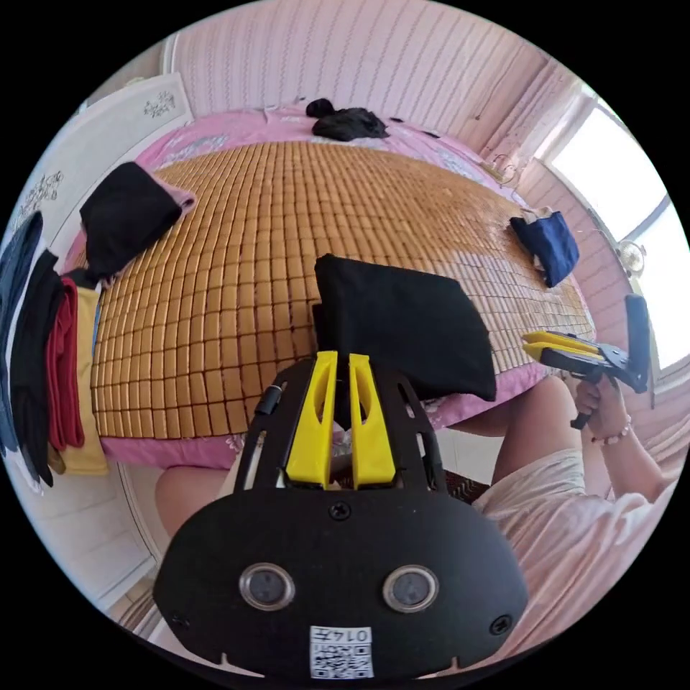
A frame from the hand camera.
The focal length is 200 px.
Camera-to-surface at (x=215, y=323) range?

26 cm

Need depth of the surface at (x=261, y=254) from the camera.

31 cm

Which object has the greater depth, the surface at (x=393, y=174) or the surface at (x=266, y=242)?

The surface at (x=393, y=174)

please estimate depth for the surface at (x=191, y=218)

31 cm

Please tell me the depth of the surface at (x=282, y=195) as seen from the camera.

37 cm

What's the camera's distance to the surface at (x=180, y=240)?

29 cm

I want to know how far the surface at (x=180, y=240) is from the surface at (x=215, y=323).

24 cm

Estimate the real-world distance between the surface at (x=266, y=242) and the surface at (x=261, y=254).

3 cm

